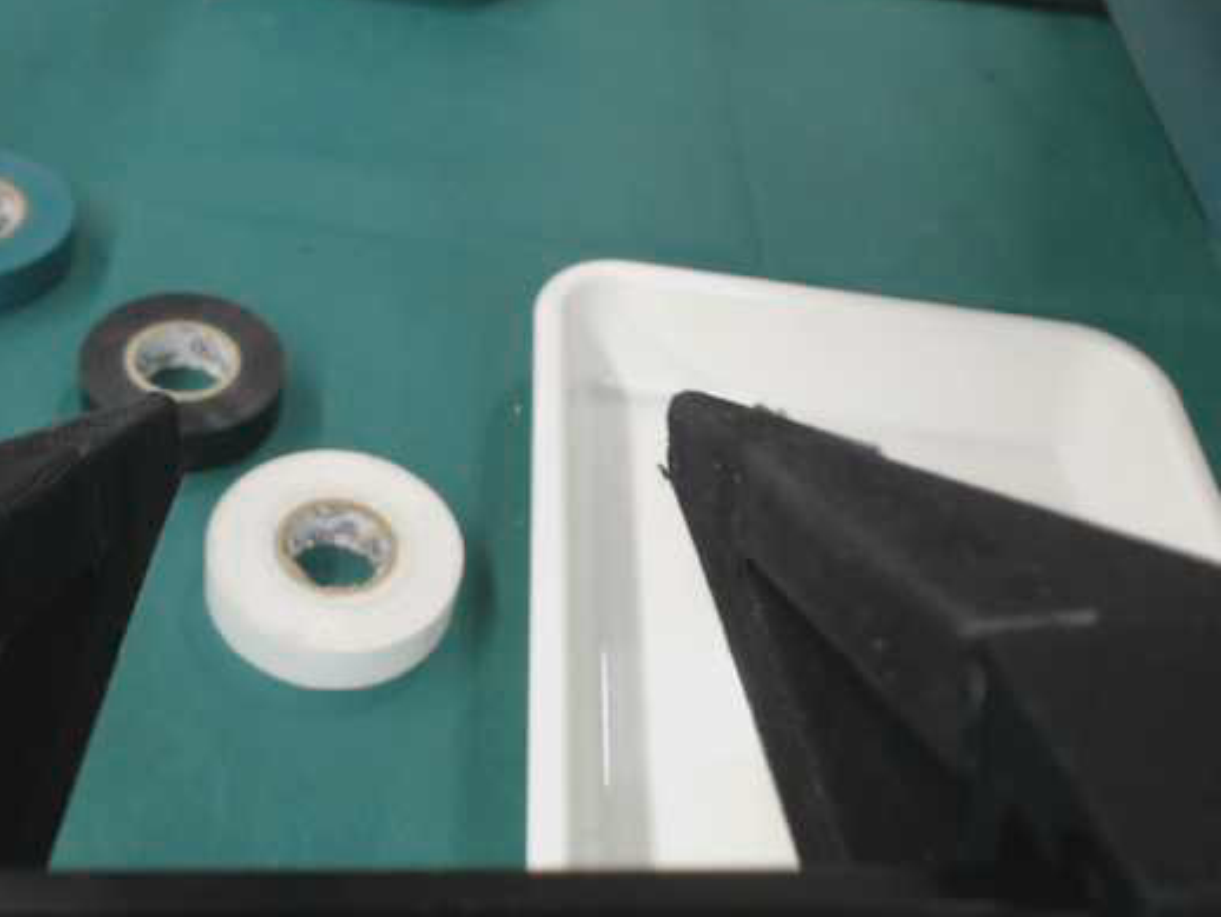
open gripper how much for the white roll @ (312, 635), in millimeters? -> 74 millimeters.
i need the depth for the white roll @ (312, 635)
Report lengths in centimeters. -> 42.8 centimeters.
